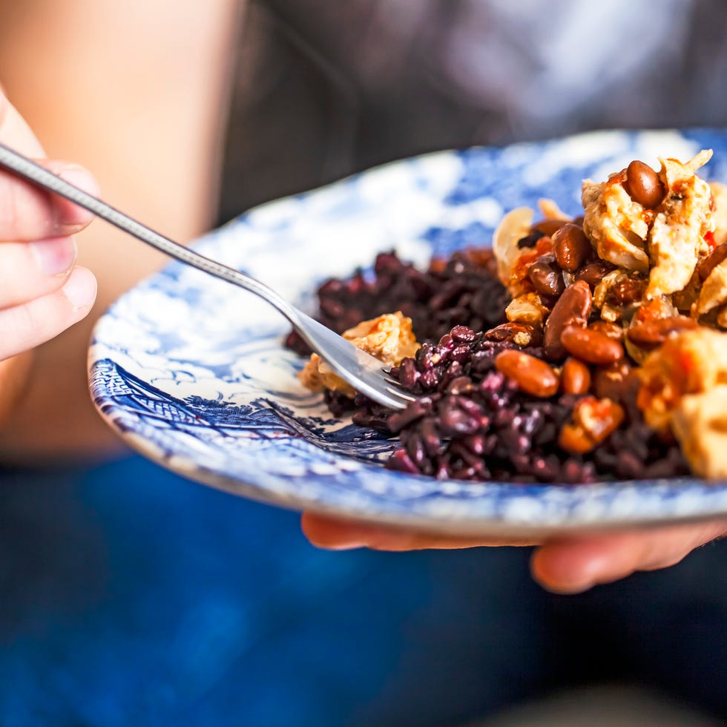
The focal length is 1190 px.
<question>How wide does the shredded chicken seen at 679,225 measure? Answer in cm.</question>
<answer>1.3</answer>
<question>What's the physical length of the shredded chicken seen at 679,225? Answer in cm.</question>
<answer>3.3</answer>
<question>How long is it, the bean seen at 566,317? Answer in cm.</question>
<answer>1.9</answer>
<question>the bean seen at 566,317 how wide
Answer in cm.</question>
<answer>0.8</answer>
